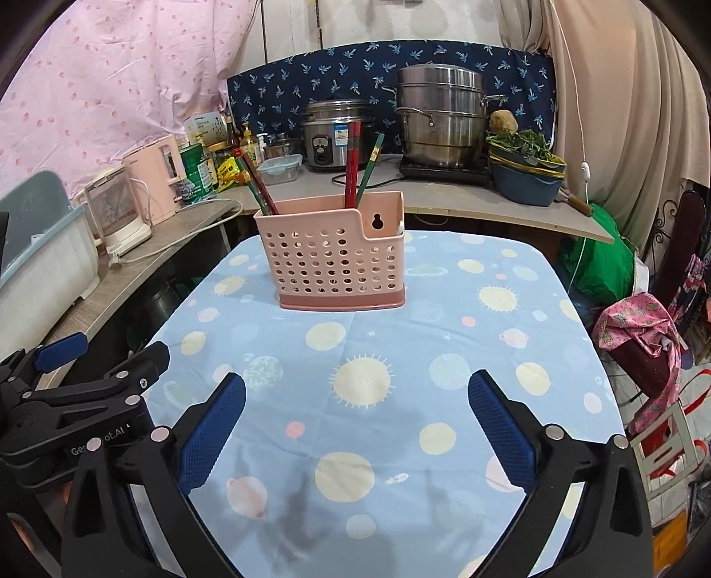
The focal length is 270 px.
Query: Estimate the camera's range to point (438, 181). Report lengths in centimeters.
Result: The camera is 76 cm from point (438, 181).
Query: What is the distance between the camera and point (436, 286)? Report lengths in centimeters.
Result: Roughly 41 cm.
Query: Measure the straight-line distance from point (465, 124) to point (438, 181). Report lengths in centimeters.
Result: My estimate is 20 cm.
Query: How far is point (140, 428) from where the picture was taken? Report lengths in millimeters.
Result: Around 74 mm.
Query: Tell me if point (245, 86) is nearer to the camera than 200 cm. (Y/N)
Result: Y.
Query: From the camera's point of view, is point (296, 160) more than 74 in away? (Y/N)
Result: N.
